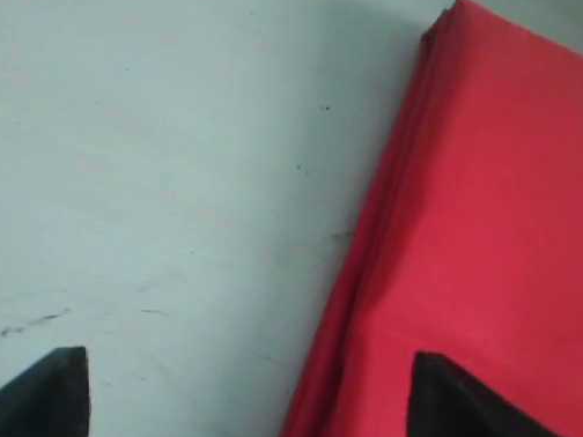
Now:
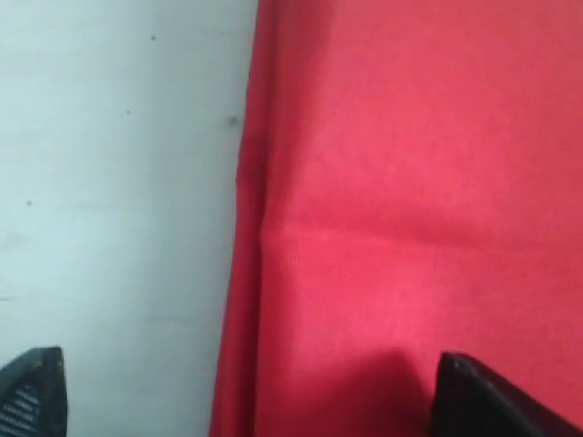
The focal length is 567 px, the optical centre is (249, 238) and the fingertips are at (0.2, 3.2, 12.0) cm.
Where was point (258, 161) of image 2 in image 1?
[356, 271]
